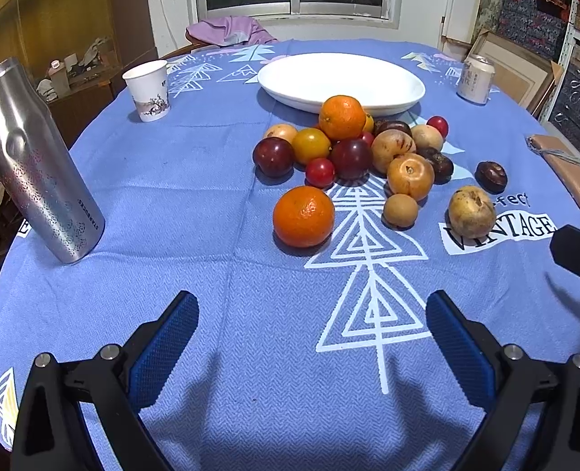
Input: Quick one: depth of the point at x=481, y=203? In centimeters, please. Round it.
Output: Around 19 centimeters.
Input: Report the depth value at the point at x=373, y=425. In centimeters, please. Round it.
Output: Close to 13 centimeters.
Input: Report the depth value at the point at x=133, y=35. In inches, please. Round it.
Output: 36 inches from the camera.
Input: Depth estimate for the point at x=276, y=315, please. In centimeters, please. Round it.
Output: 18 centimeters or so.
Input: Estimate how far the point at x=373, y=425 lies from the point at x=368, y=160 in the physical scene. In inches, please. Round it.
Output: Around 8 inches, point to point.
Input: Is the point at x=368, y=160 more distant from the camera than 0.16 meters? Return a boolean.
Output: true
